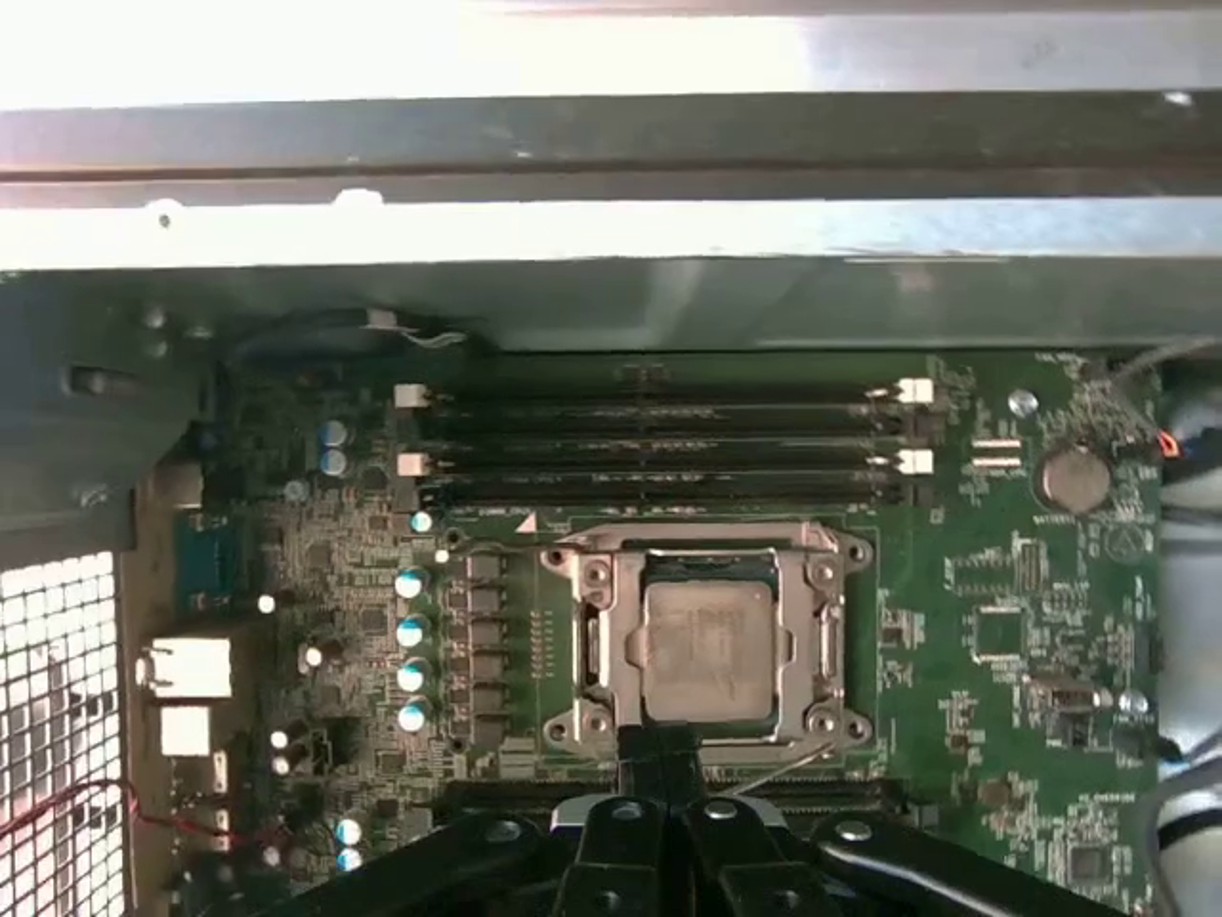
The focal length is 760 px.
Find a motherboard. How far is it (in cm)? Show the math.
Position in the image: (993, 631)
Edge pixels: (185, 615), (1155, 633)
Span in pixels = √((1155 − 185)² + (633 − 615)²) = 970 px
True span ≈ 29.9 cm
Depth = focal length × true span ÷ span in pixels = 760 × 29.9 ÷ 970 = 23.4 cm
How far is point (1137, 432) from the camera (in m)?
0.234
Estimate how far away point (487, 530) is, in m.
0.237
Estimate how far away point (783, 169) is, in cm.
8.8
